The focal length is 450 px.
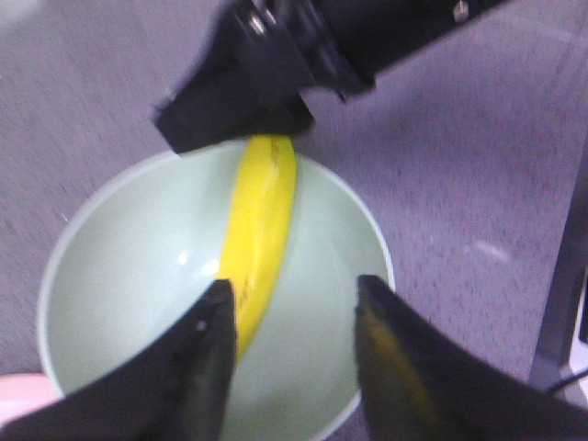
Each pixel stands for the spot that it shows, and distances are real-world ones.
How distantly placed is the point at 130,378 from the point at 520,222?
0.401m

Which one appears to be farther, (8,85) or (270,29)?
(8,85)

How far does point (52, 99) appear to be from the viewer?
18.26 inches

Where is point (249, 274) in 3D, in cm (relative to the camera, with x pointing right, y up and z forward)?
(-3.0, -4.8, 30.2)

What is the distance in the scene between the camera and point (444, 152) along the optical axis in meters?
0.446

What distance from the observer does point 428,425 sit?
63mm

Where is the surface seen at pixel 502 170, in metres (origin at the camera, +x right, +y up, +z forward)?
(0.198, 0.030, 0.435)

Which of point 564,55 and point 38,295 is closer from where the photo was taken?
point 38,295

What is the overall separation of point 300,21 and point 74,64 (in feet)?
1.366

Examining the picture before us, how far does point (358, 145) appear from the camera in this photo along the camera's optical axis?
447 mm

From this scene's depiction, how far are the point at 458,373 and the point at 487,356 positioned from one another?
0.301 meters

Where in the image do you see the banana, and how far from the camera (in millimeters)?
[259, 231], 301 millimeters

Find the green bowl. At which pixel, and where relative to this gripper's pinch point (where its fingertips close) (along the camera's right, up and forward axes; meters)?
(139, 266), offset (-0.107, -0.012, 0.198)

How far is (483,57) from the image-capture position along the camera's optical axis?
53.1 cm

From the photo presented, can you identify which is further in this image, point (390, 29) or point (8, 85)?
point (8, 85)

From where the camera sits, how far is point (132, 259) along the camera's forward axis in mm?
311

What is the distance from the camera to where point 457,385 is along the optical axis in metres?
0.065

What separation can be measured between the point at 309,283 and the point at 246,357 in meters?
0.067

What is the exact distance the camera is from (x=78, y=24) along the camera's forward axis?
535 millimetres
